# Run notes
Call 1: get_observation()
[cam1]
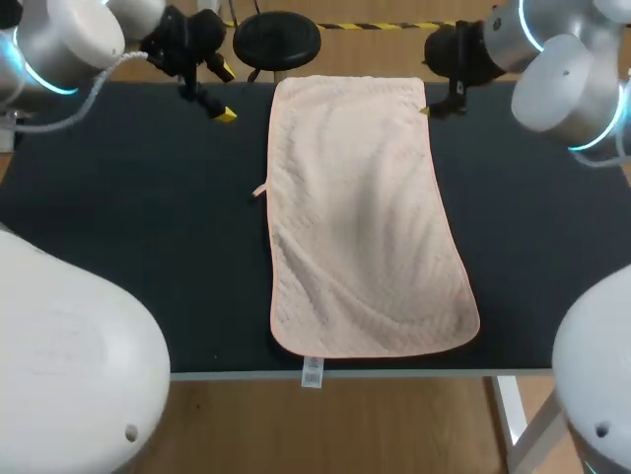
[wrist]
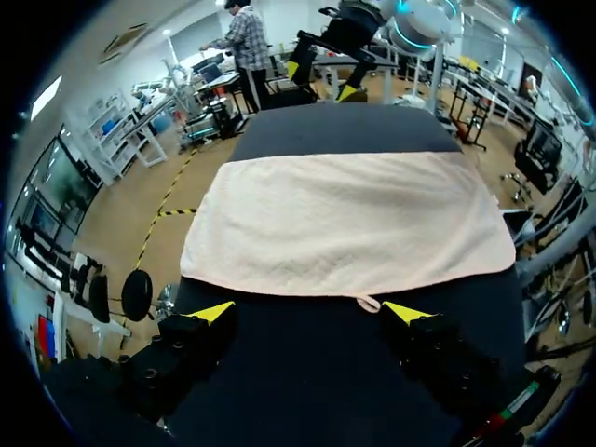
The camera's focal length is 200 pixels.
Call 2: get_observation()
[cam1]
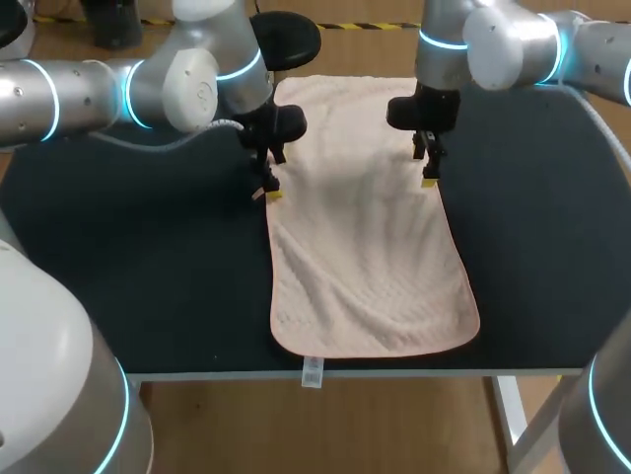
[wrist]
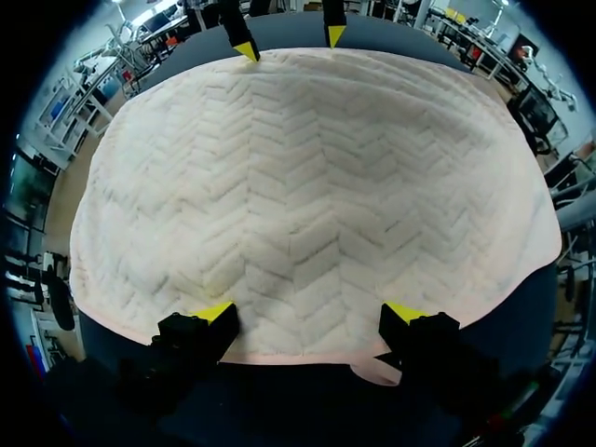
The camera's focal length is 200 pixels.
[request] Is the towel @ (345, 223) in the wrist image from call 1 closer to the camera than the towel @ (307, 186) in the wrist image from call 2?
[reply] no
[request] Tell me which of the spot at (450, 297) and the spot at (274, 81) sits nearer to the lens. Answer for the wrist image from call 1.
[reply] the spot at (450, 297)
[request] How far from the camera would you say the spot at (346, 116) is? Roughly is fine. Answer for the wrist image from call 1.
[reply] 2 feet
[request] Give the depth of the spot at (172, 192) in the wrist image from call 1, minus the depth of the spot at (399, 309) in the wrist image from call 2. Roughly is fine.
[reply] 5 feet
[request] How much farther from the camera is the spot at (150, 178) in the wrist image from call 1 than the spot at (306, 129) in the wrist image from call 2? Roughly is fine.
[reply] 6 feet
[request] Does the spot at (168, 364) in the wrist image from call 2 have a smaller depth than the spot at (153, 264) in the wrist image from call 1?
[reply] yes
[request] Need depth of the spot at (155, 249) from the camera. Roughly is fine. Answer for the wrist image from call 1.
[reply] 4 feet
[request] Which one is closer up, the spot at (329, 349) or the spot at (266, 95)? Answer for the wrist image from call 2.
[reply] the spot at (329, 349)
